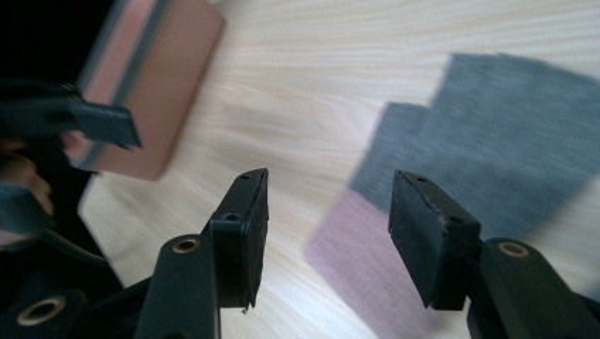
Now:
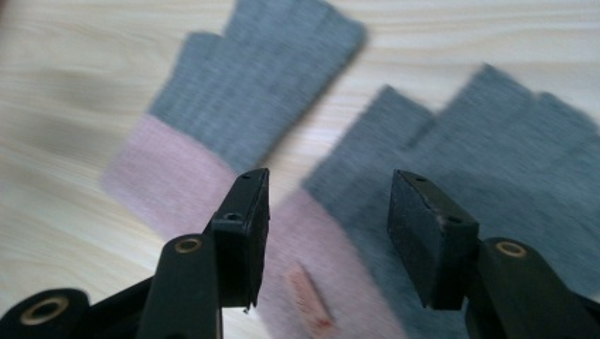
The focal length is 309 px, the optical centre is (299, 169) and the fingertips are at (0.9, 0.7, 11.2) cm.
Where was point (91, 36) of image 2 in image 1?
[281, 97]
